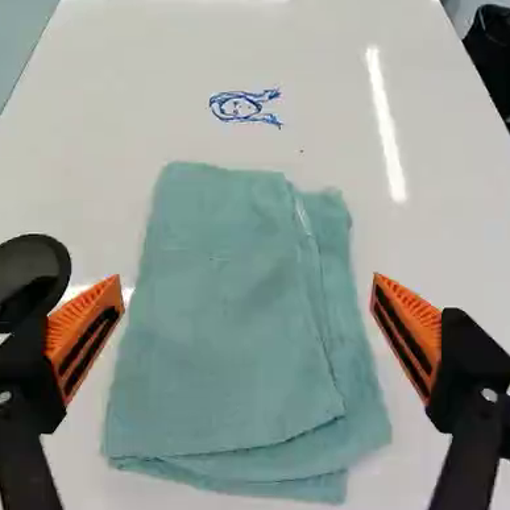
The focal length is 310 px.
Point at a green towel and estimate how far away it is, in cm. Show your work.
Location: (247, 392)
Endpoints: (233, 492), (296, 192)
Size in pixels = sqrt((296 - 233)^2 + (492 - 192)^2) = 307 px
Real size: about 22.0 cm
Distance = focal length * real size / size in pixels = 310 * 22.0 / 307 = 22.2 cm
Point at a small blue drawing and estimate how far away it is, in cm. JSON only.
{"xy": [232, 104], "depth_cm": 37.9}
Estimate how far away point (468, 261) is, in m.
0.280
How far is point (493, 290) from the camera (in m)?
0.265
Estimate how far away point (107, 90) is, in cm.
39.1
